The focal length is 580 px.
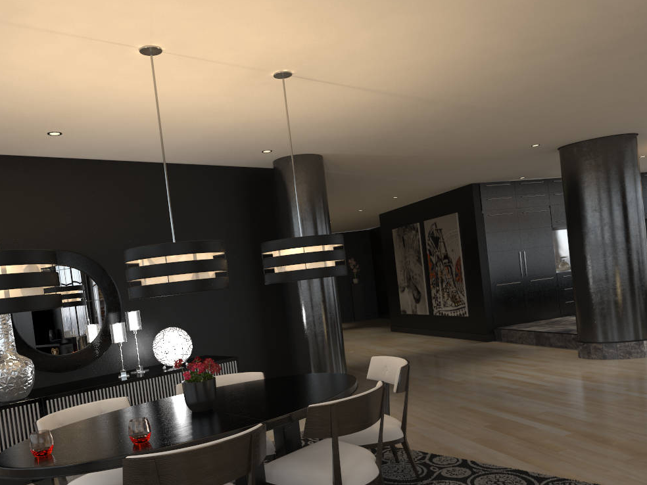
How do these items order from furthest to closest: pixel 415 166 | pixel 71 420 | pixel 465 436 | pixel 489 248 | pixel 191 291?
1. pixel 489 248
2. pixel 415 166
3. pixel 465 436
4. pixel 71 420
5. pixel 191 291

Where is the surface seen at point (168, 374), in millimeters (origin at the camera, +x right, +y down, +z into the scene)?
(-1344, 1142, 4941)

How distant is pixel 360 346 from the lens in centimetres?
1122

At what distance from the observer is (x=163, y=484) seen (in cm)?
221

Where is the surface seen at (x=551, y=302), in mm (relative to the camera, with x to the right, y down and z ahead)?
(4080, 1081, 10377)

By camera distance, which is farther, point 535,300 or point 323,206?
point 535,300

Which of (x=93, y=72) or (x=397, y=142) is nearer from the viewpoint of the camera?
(x=93, y=72)

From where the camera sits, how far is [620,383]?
19.2ft

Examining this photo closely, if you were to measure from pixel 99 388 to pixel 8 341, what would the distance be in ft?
2.48

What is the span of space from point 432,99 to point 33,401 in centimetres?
387

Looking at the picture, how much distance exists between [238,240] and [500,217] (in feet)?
18.2

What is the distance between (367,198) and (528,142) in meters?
3.87

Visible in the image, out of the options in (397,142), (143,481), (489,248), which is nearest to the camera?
(143,481)

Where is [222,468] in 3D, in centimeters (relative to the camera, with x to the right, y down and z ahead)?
(-41, 93, 230)

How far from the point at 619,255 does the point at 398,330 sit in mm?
6463

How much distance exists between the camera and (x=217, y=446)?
2.28 meters

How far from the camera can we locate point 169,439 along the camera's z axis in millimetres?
2545

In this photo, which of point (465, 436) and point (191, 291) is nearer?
point (191, 291)

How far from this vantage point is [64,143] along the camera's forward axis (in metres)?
4.78

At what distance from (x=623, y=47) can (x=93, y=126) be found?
3792 mm

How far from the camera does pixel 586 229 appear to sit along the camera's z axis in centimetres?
733

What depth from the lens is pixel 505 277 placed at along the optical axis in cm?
1009

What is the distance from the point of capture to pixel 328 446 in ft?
10.7
